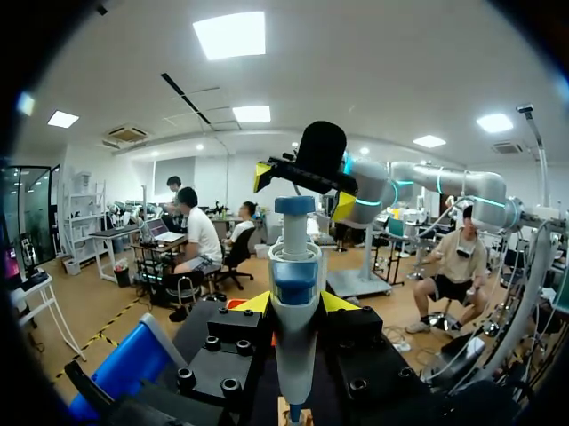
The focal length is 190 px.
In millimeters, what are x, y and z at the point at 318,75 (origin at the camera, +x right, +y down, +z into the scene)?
(292, -1661, 1659)

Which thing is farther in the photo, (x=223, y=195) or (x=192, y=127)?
(x=223, y=195)

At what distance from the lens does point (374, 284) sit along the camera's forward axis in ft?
7.485

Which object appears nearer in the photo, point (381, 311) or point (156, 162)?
point (381, 311)

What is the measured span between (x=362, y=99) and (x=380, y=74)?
0.677m

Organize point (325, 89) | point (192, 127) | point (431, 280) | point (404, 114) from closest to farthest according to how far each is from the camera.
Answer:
point (431, 280) < point (325, 89) < point (404, 114) < point (192, 127)

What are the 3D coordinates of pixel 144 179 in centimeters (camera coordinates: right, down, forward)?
(-473.1, -134.2, 453.6)

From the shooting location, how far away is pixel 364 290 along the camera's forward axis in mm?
2131

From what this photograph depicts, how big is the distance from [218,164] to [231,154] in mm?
480

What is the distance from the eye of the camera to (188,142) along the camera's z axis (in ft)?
11.543

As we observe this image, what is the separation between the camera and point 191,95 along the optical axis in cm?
182.7

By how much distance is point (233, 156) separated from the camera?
197.28 inches

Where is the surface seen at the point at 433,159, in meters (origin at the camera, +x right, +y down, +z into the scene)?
(3.932, -1.753, 4.002)

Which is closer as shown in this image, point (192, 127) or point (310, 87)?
point (310, 87)

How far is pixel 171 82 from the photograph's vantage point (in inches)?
54.04

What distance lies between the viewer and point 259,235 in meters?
4.081

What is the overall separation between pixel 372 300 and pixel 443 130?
10.745 feet

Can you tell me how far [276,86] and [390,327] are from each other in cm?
302.2

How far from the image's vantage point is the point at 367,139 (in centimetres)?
368.7

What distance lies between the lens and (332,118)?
2924mm

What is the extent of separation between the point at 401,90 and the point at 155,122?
3.853 metres

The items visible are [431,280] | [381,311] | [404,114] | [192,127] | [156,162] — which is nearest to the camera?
[431,280]

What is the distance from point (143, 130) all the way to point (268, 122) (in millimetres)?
2567
